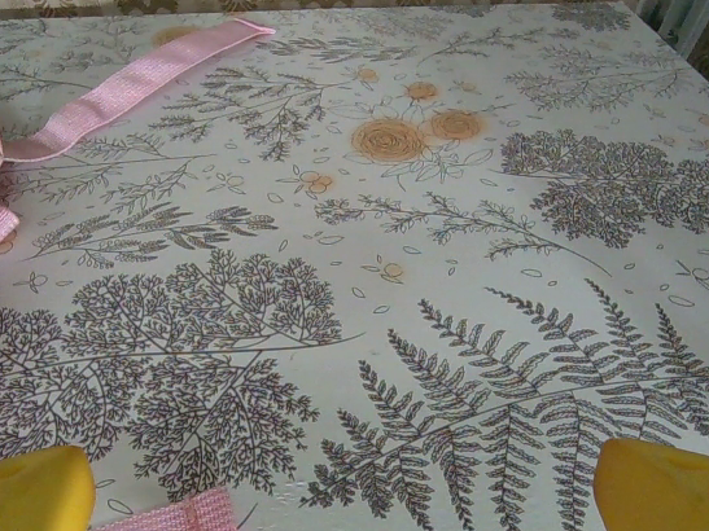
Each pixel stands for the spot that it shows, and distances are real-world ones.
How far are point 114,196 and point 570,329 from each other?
213 mm

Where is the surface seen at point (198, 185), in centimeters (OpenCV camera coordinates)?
(-7.7, -3.9, 24.8)

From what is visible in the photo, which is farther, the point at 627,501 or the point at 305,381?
the point at 305,381

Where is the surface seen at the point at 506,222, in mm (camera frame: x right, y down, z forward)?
(70, -20, 238)

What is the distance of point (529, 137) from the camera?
282 millimetres

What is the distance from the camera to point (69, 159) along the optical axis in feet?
0.847

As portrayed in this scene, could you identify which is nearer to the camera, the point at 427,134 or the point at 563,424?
the point at 563,424

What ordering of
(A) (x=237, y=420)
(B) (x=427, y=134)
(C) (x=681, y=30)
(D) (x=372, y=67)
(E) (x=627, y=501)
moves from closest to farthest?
(E) (x=627, y=501) → (A) (x=237, y=420) → (B) (x=427, y=134) → (D) (x=372, y=67) → (C) (x=681, y=30)

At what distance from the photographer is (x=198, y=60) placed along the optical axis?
313mm

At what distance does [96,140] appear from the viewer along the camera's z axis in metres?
0.270

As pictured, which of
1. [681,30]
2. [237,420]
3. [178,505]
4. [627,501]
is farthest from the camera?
[681,30]

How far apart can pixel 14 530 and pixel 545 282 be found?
195 millimetres

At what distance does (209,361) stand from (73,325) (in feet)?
0.190

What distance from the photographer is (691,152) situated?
10.94 inches

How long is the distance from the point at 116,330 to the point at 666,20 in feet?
1.534

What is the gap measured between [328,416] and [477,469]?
51mm

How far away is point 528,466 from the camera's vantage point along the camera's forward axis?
0.163 meters

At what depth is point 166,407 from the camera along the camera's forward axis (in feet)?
0.563

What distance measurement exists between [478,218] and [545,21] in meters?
0.229

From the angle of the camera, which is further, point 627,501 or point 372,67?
point 372,67

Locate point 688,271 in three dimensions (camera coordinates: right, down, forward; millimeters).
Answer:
(144, 3, 220)

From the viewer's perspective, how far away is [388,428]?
6.67 inches

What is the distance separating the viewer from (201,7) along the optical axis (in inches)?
15.74
